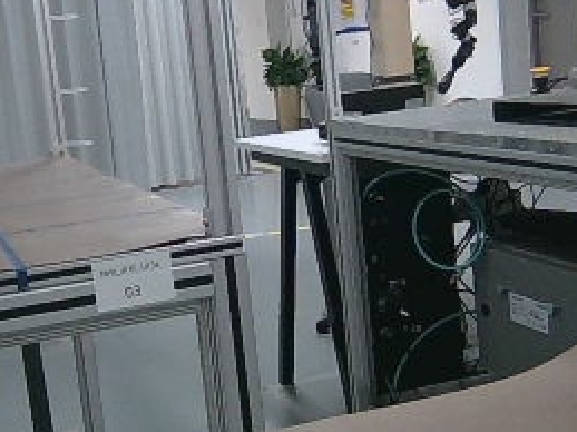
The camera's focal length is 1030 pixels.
What depth would a depth sensor at the camera report for the spot at pixel (101, 219), in centimeters? 124.5cm
What depth would a depth sensor at the camera report for the spot at pixel (551, 123), in centimeters? 178.9cm
What depth would a depth sensor at the camera report for the spot at pixel (402, 415), in centimeters? 44.6cm
What depth would a depth sensor at the camera report for the spot at pixel (538, 426), in centimeters? 42.1cm
